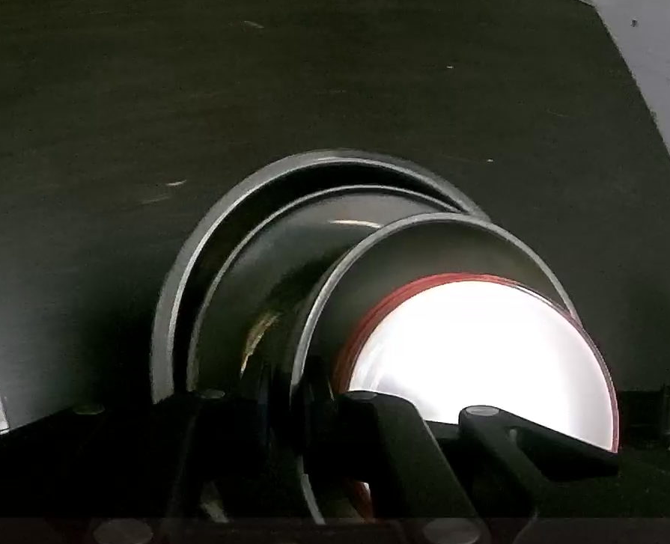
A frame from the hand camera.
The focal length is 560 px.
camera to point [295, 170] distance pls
204 mm

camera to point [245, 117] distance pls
238 mm

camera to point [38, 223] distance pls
188 mm

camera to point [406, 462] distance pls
86 mm

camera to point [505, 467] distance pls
83 mm

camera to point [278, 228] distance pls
194 mm

